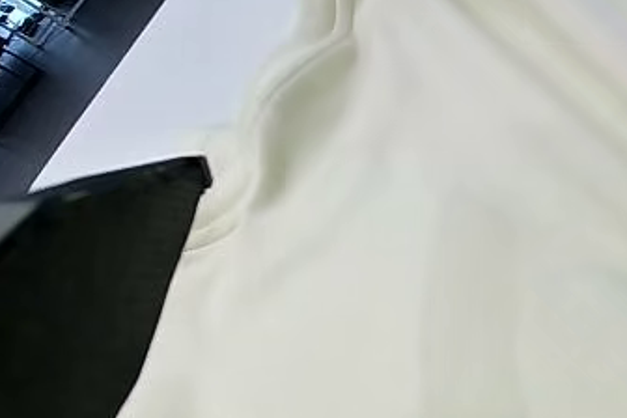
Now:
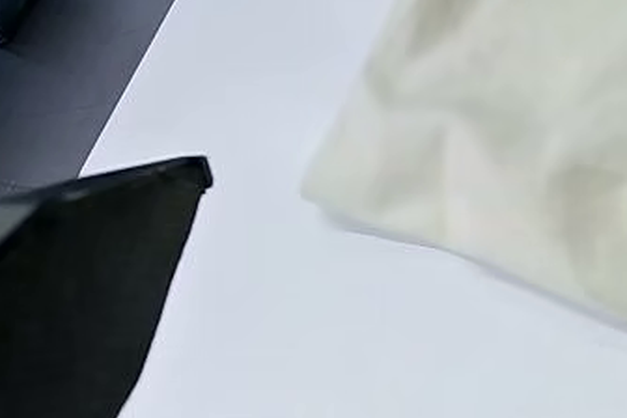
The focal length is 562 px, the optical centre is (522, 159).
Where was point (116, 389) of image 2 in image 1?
on the gripper
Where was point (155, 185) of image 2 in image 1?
on the gripper
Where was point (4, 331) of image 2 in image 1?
on the gripper
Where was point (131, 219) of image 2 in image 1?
on the gripper
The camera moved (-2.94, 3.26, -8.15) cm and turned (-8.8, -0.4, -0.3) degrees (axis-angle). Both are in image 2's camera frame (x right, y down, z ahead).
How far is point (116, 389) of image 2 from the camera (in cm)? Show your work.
Same point in image 1: it moves with the camera, so can't triangulate
Depth by eye ~ 7.5 cm
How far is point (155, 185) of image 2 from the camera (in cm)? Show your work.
Same point in image 1: it moves with the camera, so can't triangulate
Depth by eye ~ 8.4 cm
